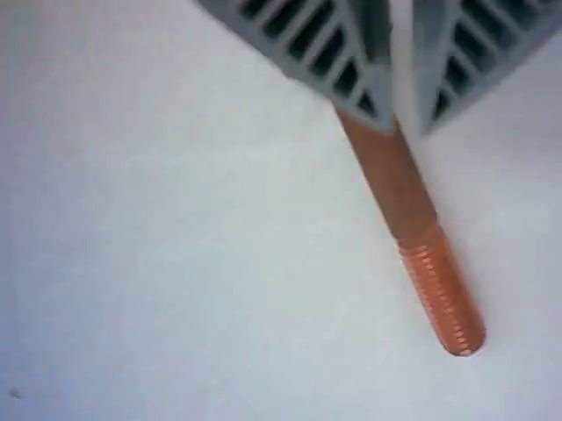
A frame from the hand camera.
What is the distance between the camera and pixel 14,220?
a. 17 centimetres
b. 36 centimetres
a.
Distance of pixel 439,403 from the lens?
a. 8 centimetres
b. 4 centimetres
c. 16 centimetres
c.
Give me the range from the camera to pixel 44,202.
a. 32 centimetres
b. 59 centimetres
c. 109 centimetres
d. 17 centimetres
d.
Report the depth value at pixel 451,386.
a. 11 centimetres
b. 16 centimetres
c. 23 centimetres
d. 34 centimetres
b.
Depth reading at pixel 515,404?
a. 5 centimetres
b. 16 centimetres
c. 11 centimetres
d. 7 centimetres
b.
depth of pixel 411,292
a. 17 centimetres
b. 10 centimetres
a.
